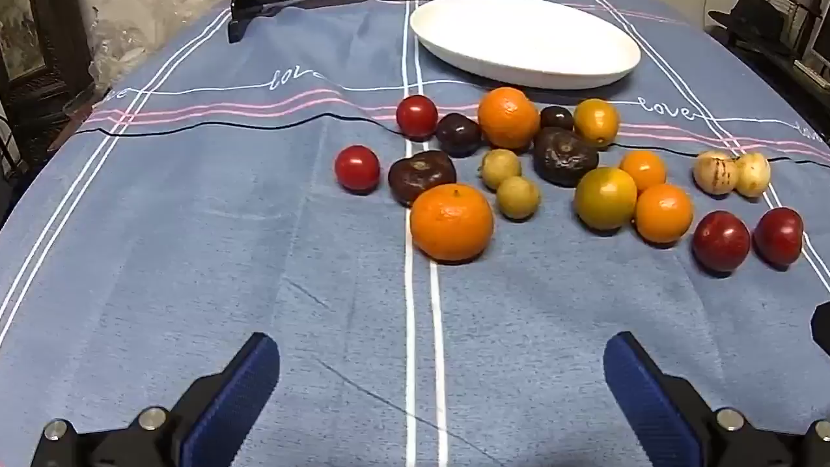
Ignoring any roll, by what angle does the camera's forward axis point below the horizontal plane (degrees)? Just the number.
49
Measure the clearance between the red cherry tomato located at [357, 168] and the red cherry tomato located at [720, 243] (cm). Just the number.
20.3
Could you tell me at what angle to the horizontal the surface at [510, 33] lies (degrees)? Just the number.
5
